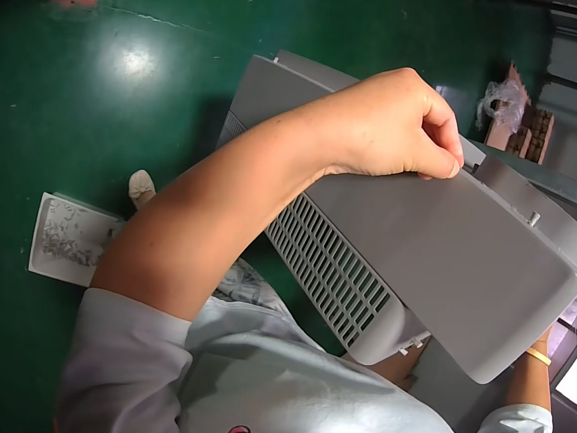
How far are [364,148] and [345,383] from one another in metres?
0.207

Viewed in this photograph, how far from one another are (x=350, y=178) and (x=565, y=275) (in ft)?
0.683

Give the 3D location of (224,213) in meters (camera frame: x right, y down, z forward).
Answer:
(-0.035, -0.002, 0.165)

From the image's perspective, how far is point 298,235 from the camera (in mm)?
355

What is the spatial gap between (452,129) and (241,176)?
0.149 m

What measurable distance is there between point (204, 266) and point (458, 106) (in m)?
2.504

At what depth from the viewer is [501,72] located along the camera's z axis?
6.592 feet

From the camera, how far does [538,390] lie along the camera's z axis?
10.74 inches

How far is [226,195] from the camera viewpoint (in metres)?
0.161

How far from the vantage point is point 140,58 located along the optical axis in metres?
0.836

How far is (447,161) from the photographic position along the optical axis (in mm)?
182

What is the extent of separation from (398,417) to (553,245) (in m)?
0.188

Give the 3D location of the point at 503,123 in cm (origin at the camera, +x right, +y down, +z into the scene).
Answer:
(180.7, -86.8, 205.0)

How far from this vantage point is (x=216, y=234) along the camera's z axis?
0.169 m

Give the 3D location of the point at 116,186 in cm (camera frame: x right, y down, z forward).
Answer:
(-60.6, -11.8, 93.5)

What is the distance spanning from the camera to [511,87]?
1.801 meters

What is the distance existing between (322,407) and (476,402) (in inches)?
93.05

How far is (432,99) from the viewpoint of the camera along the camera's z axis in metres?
0.175
